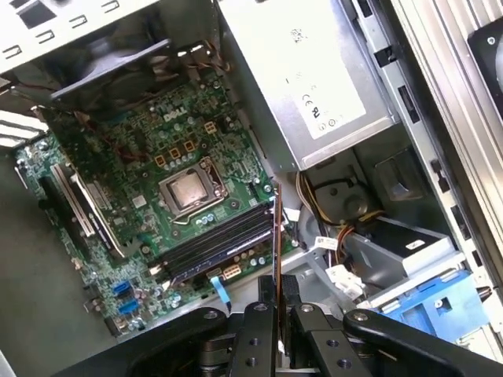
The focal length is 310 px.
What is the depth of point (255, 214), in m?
0.36
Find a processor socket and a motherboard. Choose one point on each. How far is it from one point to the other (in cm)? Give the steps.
Processor socket: pixel (194, 188), depth ≈ 35.3 cm
Motherboard: pixel (154, 194), depth ≈ 35.5 cm
Difference across the image ≈ 4.7 cm
Depth difference = 35.5 - 35.3 = 0.2 cm
Straight-line distance = √(difference across the image² + depth difference²) = √(4.7² + 0.2²) = 4.7 cm
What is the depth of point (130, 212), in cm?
34.5
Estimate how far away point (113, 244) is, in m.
0.29
